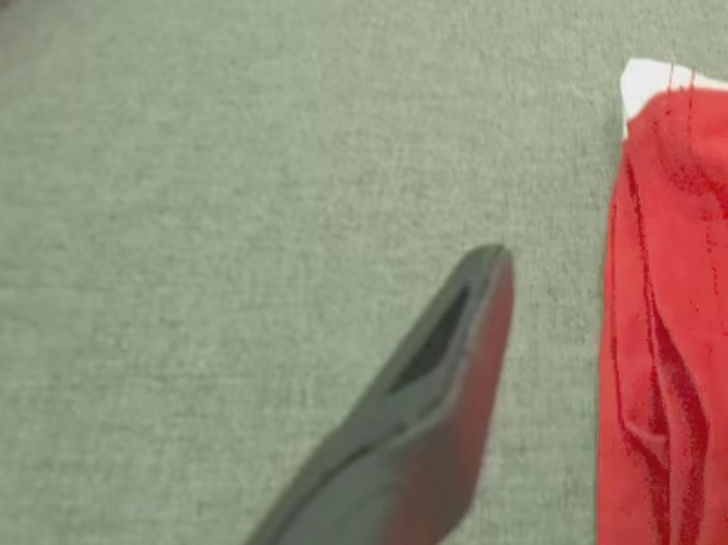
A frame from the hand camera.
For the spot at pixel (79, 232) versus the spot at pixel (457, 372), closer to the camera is the spot at pixel (457, 372).
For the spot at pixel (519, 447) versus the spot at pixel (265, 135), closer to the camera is the spot at pixel (519, 447).
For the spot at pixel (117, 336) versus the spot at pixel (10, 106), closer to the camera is the spot at pixel (117, 336).
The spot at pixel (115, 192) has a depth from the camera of 0.208 m.
